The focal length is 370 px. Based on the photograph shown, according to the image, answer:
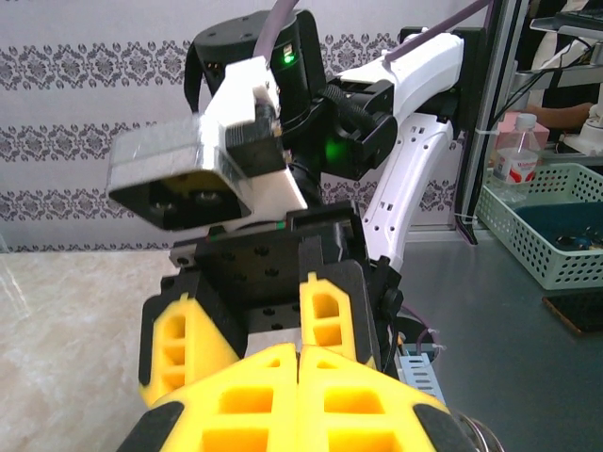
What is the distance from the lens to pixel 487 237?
73.5 centimetres

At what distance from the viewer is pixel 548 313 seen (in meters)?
0.558

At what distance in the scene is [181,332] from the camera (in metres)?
0.160

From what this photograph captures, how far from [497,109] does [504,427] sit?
0.498 m

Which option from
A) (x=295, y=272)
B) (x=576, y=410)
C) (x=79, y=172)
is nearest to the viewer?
(x=295, y=272)

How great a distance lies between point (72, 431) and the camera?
42.5cm

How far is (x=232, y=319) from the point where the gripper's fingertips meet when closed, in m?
0.105

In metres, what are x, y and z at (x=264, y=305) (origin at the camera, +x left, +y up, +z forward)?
(0.016, -0.040, 0.194)

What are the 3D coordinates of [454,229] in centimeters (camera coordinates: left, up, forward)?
(-32.7, 0.0, 75.9)

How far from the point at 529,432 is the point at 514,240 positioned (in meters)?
0.353

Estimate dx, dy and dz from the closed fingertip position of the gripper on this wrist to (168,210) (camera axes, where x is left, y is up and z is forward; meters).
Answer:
(0.044, 0.041, 0.032)

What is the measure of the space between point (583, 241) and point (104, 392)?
82.8 centimetres

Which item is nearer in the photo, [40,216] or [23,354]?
[23,354]

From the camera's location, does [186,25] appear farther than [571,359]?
Yes

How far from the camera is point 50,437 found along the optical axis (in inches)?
16.55

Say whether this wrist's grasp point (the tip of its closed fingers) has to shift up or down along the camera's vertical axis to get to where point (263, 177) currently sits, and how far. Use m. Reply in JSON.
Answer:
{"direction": "up", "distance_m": 0.053}

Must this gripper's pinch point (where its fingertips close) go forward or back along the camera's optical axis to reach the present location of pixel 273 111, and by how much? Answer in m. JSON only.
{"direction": "forward", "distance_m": 0.034}

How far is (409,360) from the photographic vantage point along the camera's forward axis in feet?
1.635

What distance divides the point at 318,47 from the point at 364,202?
55.1cm

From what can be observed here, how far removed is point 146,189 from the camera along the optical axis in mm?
116

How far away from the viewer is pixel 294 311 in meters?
0.194

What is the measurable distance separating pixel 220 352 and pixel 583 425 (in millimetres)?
462

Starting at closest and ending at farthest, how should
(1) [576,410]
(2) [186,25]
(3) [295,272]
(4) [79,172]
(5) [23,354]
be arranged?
(3) [295,272] → (1) [576,410] → (5) [23,354] → (2) [186,25] → (4) [79,172]

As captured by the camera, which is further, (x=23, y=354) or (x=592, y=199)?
(x=592, y=199)

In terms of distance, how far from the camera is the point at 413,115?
0.442 meters

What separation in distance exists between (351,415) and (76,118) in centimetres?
78.2

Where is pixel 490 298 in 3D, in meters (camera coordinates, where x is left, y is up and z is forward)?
(-0.313, -0.112, 0.591)
